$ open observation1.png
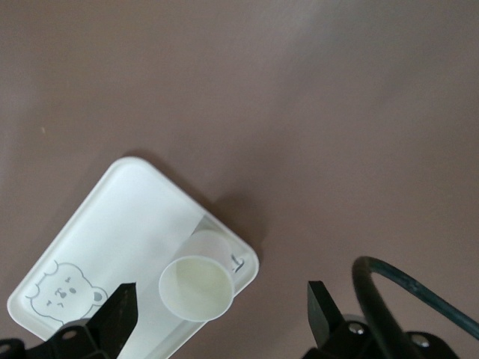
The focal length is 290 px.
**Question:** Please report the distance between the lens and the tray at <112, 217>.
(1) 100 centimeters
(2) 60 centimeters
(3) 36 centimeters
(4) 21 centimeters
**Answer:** 3

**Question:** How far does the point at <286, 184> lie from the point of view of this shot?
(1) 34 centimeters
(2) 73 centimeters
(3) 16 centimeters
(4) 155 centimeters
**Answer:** 1

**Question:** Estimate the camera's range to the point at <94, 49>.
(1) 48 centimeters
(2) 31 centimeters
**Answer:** 2

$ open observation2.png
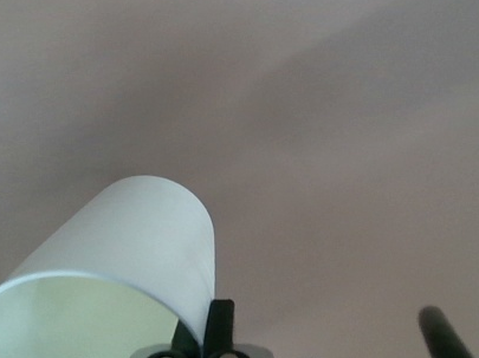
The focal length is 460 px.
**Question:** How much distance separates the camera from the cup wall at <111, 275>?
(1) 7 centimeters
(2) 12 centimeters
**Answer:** 2

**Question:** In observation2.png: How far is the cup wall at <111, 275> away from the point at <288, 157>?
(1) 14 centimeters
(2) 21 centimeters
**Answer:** 2

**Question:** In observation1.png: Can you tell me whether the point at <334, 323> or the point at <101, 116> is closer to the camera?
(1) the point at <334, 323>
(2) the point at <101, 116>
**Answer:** 1

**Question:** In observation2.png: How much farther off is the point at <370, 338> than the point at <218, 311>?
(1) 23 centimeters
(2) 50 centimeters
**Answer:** 1

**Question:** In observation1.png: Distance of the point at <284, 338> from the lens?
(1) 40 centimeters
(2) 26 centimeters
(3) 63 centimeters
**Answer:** 1

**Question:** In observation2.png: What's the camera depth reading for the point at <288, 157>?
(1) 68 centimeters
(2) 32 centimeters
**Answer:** 2

